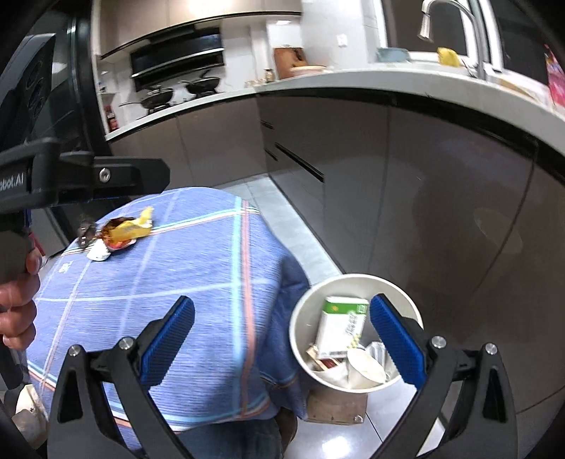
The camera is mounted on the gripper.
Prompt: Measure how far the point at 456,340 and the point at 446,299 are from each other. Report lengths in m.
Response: 0.114 meters.

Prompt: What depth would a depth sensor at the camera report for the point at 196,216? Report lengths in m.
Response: 0.362 meters.

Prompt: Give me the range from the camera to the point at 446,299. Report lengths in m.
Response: 0.369 meters.

